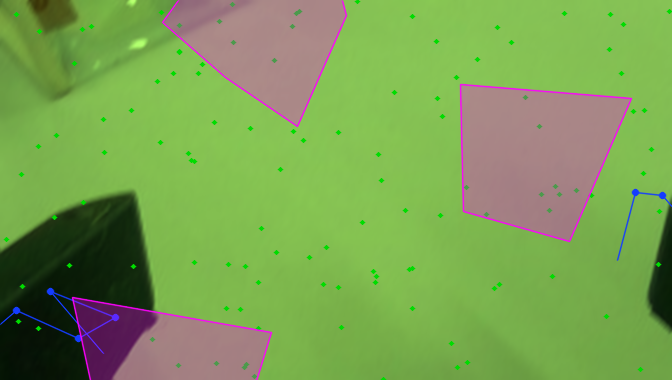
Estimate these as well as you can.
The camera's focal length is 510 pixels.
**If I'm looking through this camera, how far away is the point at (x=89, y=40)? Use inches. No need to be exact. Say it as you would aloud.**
eleven inches

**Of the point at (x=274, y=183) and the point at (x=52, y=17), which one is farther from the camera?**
the point at (x=52, y=17)

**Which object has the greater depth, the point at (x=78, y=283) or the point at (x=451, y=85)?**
the point at (x=451, y=85)

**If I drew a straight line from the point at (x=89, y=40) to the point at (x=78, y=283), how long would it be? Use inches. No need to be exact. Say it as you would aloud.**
ten inches

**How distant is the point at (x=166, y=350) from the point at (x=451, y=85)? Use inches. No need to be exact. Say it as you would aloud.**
six inches

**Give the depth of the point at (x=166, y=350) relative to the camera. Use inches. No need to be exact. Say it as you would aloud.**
six inches

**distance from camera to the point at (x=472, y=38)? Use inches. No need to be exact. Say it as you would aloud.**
nine inches

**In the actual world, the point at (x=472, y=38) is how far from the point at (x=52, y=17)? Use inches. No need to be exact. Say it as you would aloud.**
eight inches

